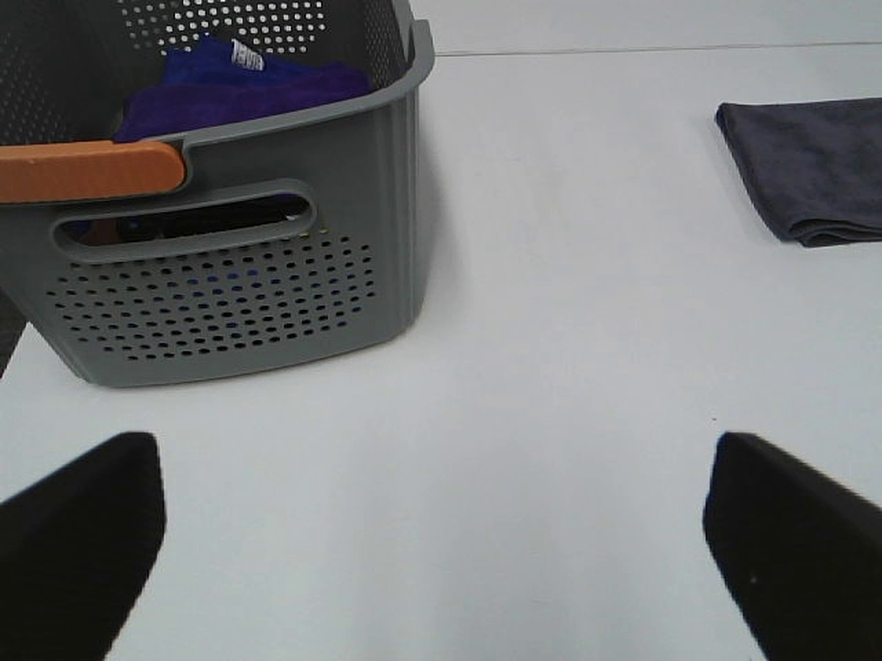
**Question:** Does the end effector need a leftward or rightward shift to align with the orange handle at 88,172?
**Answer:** For the orange handle at 88,172, it's left.

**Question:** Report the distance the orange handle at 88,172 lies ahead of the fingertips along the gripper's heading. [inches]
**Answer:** Approximately 7.0 in.

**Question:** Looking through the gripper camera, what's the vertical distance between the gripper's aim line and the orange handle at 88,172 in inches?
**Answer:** Nudge it 0.9 in up.

